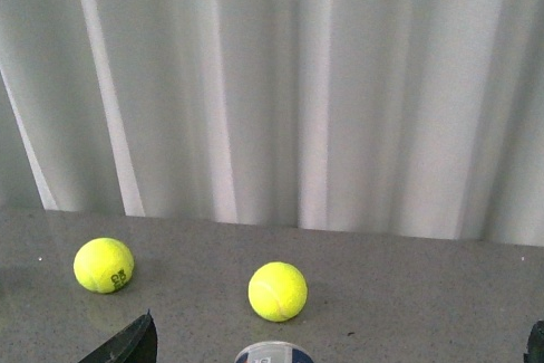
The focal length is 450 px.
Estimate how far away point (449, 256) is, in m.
0.661
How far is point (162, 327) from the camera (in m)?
0.517
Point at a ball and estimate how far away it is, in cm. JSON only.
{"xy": [277, 286], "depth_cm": 50.3}
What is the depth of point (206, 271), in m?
0.617
